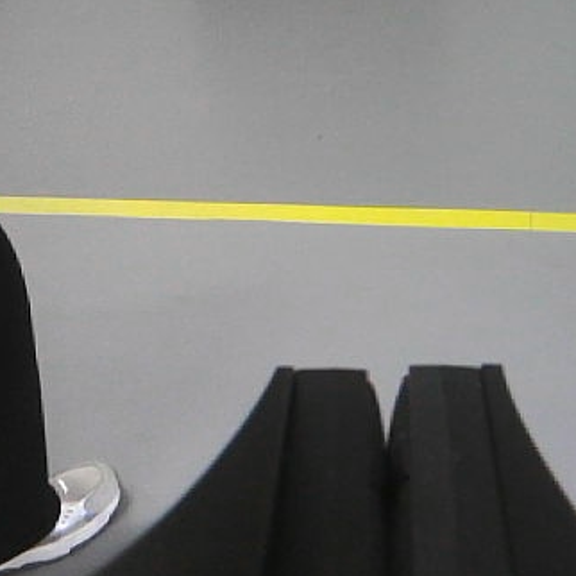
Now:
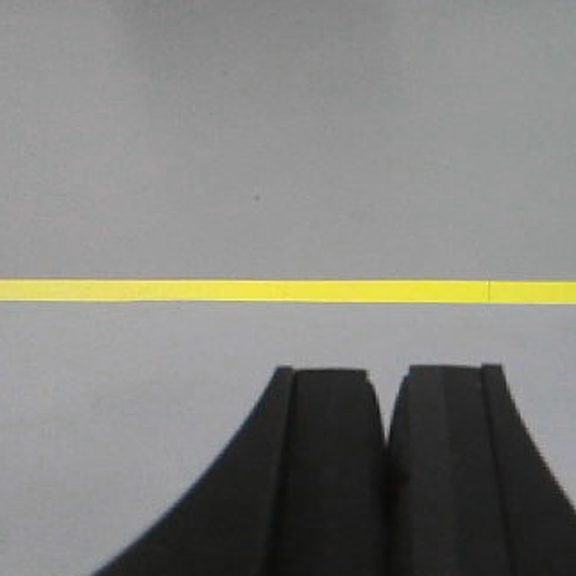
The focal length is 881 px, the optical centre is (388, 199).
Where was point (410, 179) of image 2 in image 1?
[461, 125]
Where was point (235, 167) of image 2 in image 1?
[300, 111]
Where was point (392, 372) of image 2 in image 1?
[441, 283]
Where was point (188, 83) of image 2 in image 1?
[257, 38]
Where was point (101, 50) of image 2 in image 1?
[176, 9]
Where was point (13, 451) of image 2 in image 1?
[108, 336]
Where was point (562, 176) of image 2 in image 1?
out of view
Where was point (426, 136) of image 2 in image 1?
[477, 89]
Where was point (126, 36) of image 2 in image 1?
out of view
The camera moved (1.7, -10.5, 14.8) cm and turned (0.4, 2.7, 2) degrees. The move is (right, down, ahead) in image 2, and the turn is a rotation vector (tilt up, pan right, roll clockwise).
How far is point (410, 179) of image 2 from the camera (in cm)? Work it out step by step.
Match in image 1: (461, 125)
Lens distortion: small
Without the rotation = (461, 125) rotated by (-0.4, -2.7, -2) degrees = (417, 130)
Parallax in y = 130 - 179 = -49 px
Pixels from centre = 130 - 199 = -69 px
Depth = (focal length * move down - pixels from centre * move ahead) / parallax = (881 * (-10.5) - (-69) * 14.8) / (-49) = (-9250.5 - (-1021.2)) / (-49) = -8229.3 / (-49) = 167.9 cm
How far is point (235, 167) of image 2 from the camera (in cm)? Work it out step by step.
Match in image 1: (300, 111)
Lens distortion: small
Without the rotation = (300, 111) rotated by (-0.4, -2.7, -2) degrees = (255, 121)
Parallax in y = 121 - 167 = -46 px
Pixels from centre = 121 - 199 = -78 px
Depth = (focal length * move down - pixels from centre * move ahead) / parallax = (881 * (-10.5) - (-78) * 14.8) / (-46) = (-9250.5 - (-1154.4)) / (-46) = -8096.1 / (-46) = 176.0 cm
